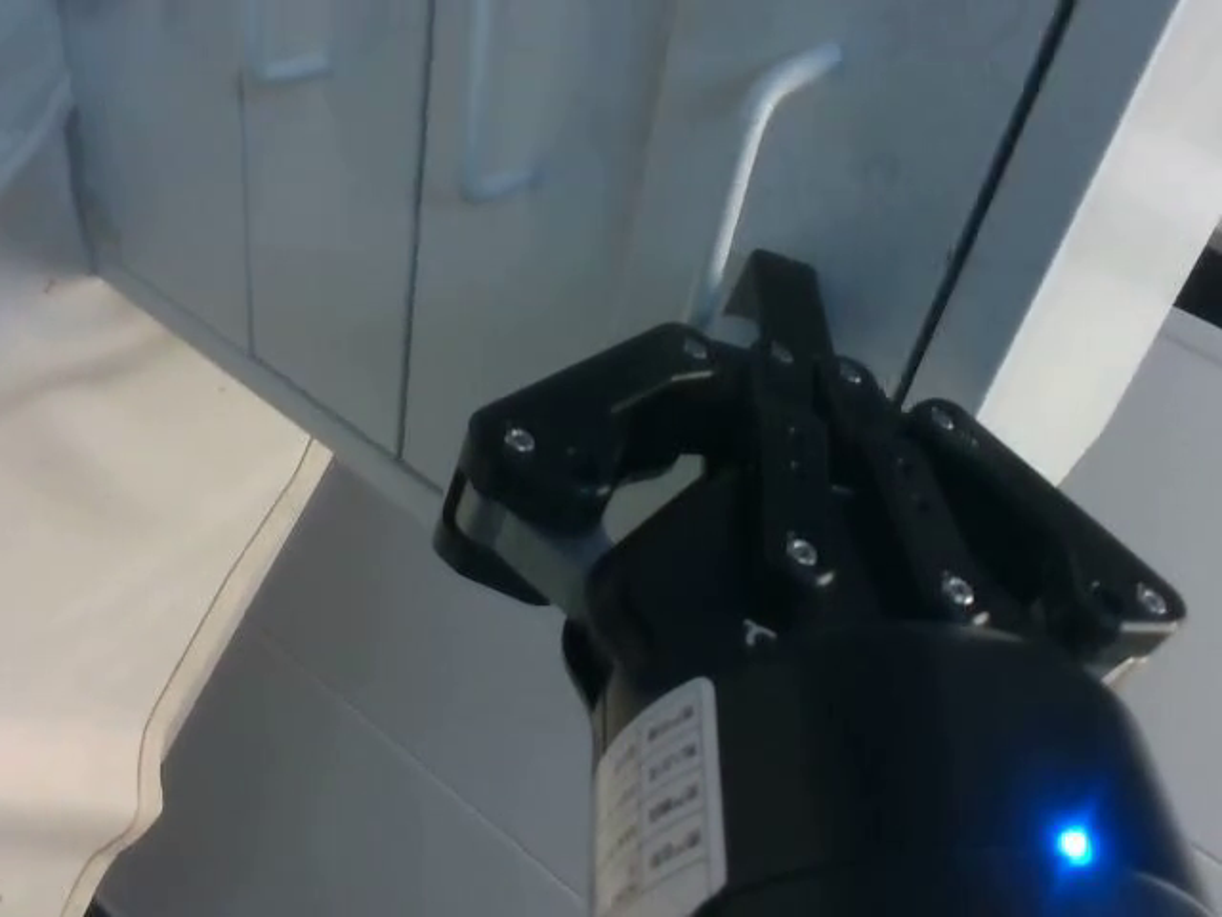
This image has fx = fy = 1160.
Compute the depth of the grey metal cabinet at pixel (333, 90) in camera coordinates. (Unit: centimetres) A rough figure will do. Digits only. 34
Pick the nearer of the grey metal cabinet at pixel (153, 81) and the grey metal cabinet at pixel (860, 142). grey metal cabinet at pixel (860, 142)
